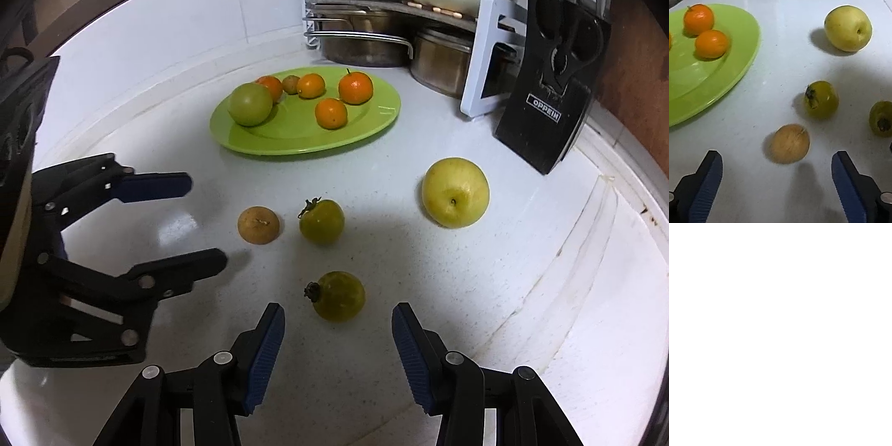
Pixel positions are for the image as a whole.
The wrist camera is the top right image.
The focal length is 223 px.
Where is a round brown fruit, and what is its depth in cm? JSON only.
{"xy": [788, 144], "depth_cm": 14.0}
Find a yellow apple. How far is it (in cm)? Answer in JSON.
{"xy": [848, 29], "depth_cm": 20.0}
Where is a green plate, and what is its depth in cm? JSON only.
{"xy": [704, 103], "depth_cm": 17.4}
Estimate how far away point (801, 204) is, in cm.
13.4
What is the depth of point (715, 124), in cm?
18.4
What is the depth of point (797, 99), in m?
0.194
